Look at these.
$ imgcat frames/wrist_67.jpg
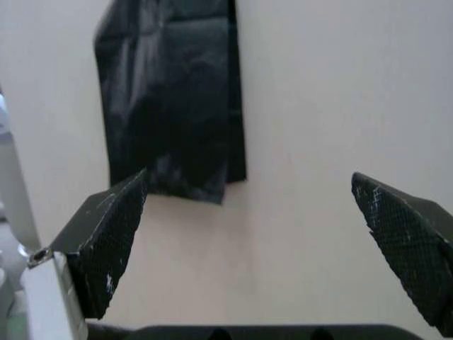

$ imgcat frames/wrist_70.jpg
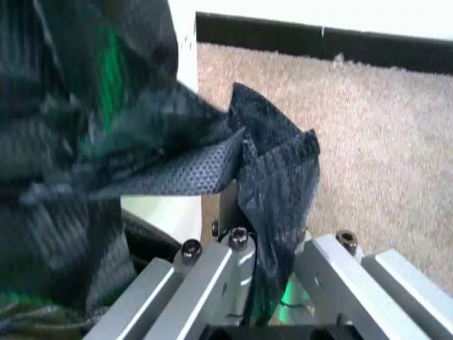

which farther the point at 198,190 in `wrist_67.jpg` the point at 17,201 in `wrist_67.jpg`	The point at 17,201 in `wrist_67.jpg`.
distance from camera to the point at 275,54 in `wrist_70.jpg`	0.484 m.
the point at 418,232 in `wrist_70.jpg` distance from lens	0.310 m.
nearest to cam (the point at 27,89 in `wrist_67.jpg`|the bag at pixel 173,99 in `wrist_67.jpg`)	The bag at pixel 173,99 in `wrist_67.jpg`.
